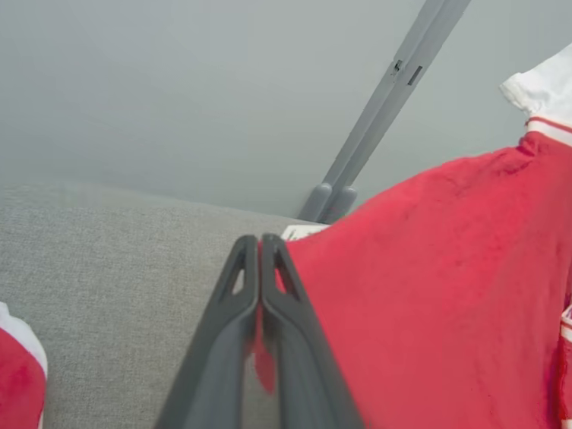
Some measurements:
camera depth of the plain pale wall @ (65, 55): 508 millimeters
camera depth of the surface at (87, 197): 343 millimeters
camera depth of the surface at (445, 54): 644 millimeters
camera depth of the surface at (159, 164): 661 millimeters
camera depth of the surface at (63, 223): 301 millimeters
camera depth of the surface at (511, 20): 629 millimeters
